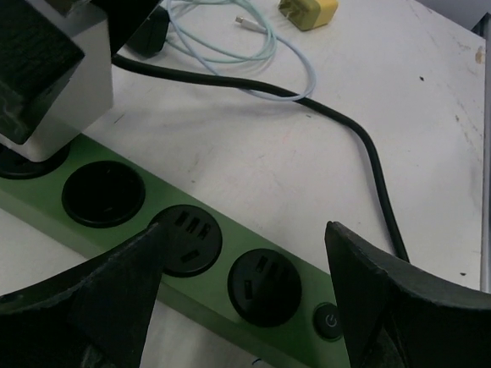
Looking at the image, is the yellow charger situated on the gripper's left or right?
Right for the yellow charger.
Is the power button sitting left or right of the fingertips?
Right, judging by the image.
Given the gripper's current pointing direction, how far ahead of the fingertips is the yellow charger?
Around 25.0 cm to go.
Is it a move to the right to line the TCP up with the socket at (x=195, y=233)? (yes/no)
no
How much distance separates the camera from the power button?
Estimated at 15.6 cm.
